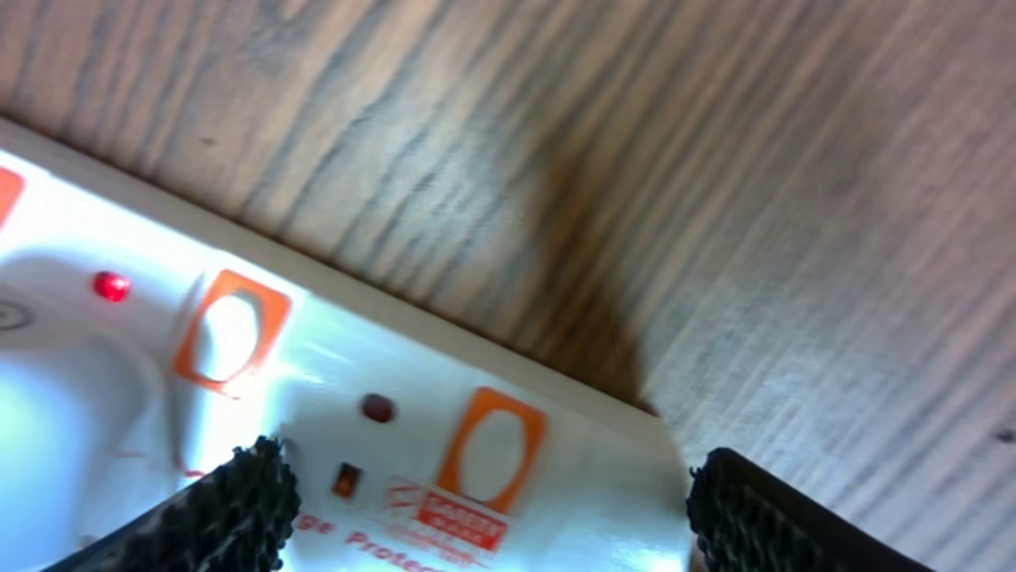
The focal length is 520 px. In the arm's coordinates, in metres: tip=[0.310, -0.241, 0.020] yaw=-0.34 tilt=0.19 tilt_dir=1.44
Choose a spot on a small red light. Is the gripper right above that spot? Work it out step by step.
Small red light: pixel (111, 285)
Spot straight below the gripper: (503, 464)
Gap right in the picture ≈ -0.072 m
Gap up in the picture ≈ 0.034 m
Picture right, in the arm's axes = (cos(yaw), sin(yaw)) = (cos(-0.34), sin(-0.34)) = (0.943, -0.333)
Picture up, in the arm's axes = (-sin(yaw), cos(yaw)) = (0.333, 0.943)
Move = gap right × picture right + gap up × picture up = -0.072 × (0.943, -0.333) + 0.034 × (0.333, 0.943) = (-0.057, 0.056) m
Goal = tip + move = (0.310, -0.241) + (-0.057, 0.056) = (0.253, -0.185) m
Length of the move = √((-0.057)² + 0.056²) = 0.080 m
Lined up (within 0.02 m)? 0.080 ≥ 0.02, so no
